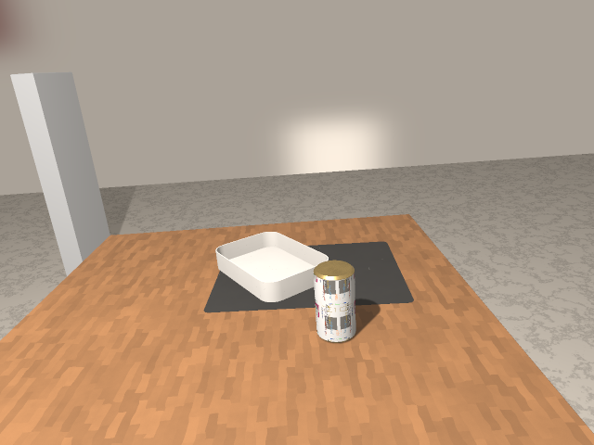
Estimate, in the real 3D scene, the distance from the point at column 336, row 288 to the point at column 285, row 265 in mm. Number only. 328
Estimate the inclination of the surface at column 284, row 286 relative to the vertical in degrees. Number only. 0
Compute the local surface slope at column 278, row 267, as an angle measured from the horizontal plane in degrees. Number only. 0
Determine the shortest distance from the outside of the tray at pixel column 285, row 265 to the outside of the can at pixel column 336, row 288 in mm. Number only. 118
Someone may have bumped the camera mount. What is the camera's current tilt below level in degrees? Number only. 20
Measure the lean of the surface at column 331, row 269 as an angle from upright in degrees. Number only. 90
